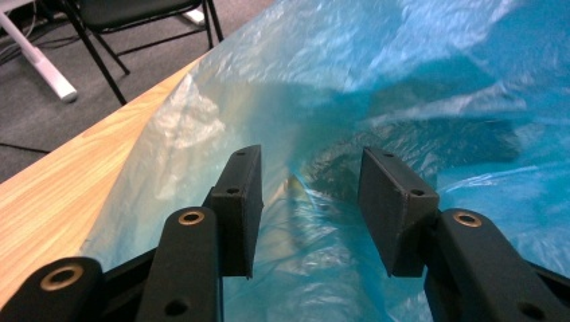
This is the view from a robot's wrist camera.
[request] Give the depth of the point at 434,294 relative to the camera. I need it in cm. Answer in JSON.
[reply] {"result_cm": 6.7}
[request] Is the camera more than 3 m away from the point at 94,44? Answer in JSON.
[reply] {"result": false}
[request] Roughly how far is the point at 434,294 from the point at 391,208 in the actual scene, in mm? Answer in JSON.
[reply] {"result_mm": 23}
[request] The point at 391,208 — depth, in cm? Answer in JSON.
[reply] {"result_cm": 8.1}
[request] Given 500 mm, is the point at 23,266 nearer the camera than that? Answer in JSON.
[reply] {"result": true}
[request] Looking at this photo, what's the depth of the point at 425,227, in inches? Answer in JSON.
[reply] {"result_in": 2.9}
